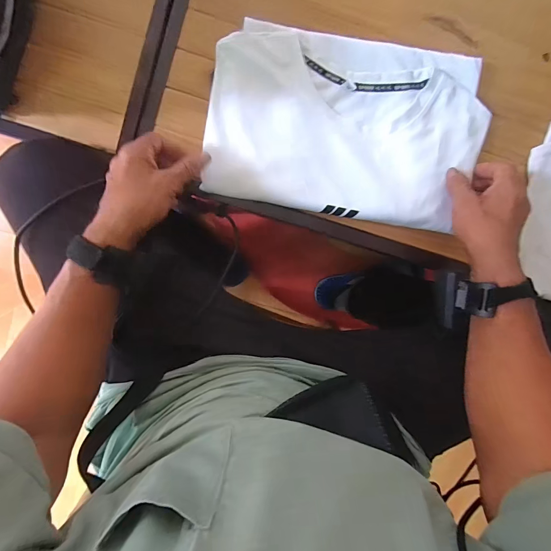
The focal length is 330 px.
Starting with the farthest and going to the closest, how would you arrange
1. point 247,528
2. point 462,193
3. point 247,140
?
point 247,140 > point 462,193 > point 247,528

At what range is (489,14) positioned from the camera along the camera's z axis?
47.3 cm

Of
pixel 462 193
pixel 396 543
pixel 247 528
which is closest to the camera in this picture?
pixel 247 528

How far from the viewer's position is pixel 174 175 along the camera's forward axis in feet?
1.148

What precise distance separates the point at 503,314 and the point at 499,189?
139 millimetres

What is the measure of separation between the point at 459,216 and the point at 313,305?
46.9 centimetres

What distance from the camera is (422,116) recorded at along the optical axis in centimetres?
42.4

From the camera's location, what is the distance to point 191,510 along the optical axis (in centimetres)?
21.3

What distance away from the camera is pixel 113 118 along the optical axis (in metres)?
0.425

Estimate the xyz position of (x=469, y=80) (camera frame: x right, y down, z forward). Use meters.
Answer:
(0.245, -0.246, 0.417)

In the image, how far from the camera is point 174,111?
426 mm

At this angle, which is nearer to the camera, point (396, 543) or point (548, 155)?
point (396, 543)

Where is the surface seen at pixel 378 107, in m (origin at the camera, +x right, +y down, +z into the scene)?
(0.133, -0.217, 0.425)

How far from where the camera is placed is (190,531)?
0.199m

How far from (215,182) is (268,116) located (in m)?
0.104

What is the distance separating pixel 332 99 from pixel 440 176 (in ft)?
0.551

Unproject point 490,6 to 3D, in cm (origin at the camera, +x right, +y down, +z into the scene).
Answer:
(30.7, -38.5, 47.3)

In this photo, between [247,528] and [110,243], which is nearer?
[247,528]

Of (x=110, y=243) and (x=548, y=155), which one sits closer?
(x=110, y=243)

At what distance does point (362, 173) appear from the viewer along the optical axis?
423mm

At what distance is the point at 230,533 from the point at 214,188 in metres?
0.346

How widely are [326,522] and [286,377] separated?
0.551 feet

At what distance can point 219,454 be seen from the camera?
0.271m
